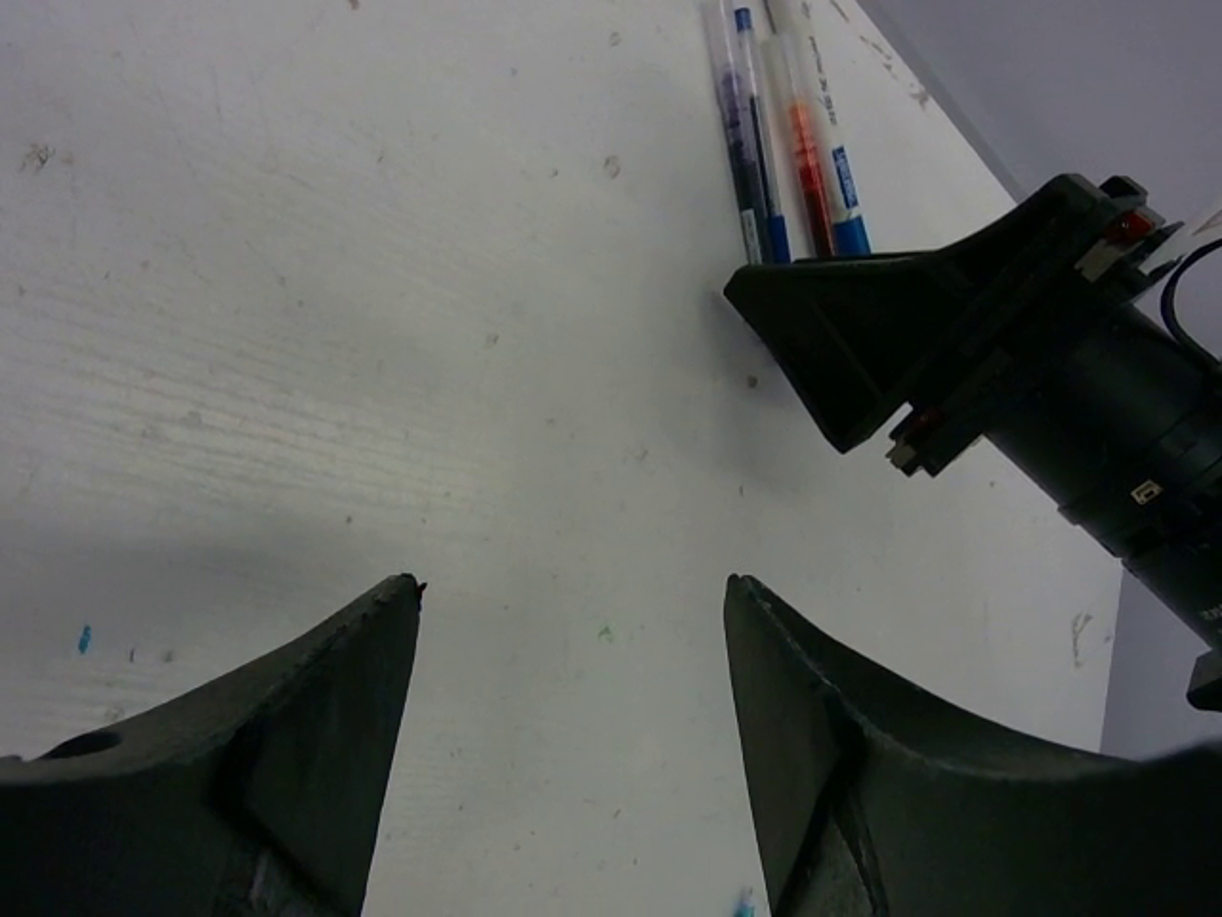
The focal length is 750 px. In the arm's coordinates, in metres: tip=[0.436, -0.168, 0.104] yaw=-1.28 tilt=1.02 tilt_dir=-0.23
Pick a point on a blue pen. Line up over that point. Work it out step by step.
Blue pen: pixel (778, 239)
Where the gripper would land: (392, 544)
Offset right in the image: about 0.166 m
Offset up in the image: about 0.119 m
Image right, in the arm's axes = (cos(yaw), sin(yaw)) = (cos(-1.28), sin(-1.28)) = (0.287, -0.958)
Image up, in the arm's axes = (-sin(yaw), cos(yaw)) = (0.958, 0.287)
Move = offset right * image right + offset up * image up = 0.166 * (0.287, -0.958) + 0.119 * (0.958, 0.287) = (0.162, -0.125) m
New position = tip + move = (0.436, -0.168) + (0.162, -0.125) = (0.598, -0.293) m
Distance to move = sqrt(0.162^2 + (-0.125)^2) = 0.205 m
Lined up before moving (within 0.02 m)? 0.205 >= 0.02, so no
